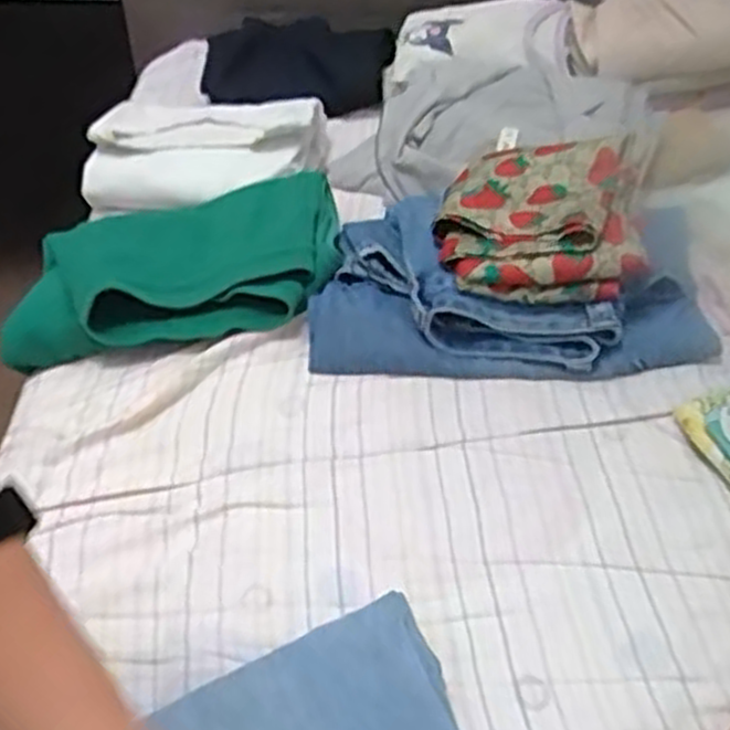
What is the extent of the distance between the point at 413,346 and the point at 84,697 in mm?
459

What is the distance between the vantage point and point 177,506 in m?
0.64

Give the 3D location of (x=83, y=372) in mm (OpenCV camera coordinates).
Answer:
(-240, 7, 753)

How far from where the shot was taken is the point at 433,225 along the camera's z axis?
770 mm

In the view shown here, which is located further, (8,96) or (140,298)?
(8,96)

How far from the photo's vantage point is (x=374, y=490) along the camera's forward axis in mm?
646

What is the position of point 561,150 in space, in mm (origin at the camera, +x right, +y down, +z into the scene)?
(173, -188, 774)

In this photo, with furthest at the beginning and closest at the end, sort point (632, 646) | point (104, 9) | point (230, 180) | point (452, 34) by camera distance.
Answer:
point (104, 9) → point (452, 34) → point (230, 180) → point (632, 646)

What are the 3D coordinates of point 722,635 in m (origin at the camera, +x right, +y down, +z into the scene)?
(0.224, 0.169, 0.551)

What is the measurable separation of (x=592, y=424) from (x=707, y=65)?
554mm

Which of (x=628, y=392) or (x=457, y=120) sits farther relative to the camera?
(x=457, y=120)

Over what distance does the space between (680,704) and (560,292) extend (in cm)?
32.2

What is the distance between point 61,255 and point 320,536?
0.40 metres

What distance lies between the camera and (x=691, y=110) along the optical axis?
3.206 feet

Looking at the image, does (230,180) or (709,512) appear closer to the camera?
(709,512)

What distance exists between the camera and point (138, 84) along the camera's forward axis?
1.08 metres

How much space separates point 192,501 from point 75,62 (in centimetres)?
74.7

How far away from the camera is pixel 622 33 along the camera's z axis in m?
1.01

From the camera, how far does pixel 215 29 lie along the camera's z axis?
1108mm

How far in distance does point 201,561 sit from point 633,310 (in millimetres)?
402

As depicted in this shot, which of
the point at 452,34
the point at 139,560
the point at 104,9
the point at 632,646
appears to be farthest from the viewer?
the point at 104,9

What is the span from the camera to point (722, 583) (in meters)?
0.58

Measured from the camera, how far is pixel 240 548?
2.000ft
